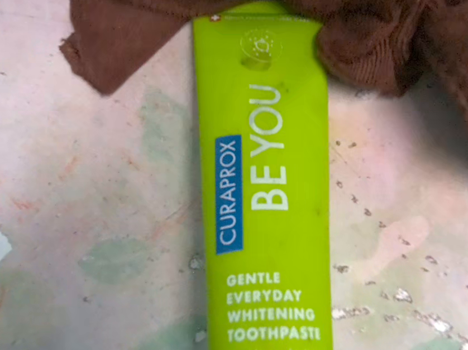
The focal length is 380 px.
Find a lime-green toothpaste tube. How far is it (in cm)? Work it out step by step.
Pixel: (261, 78)
Edge pixels: (207, 268), (329, 264)
Size in pixels = sqrt((329 - 207)^2 + (268 - 264)^2) = 122 px
Physical size ≈ 3.1 cm
Depth = focal length * physical size / size in pixels = 380 * 3.1 / 122 = 9.7 cm
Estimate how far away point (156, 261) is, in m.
0.11
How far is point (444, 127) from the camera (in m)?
0.12
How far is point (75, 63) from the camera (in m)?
0.12
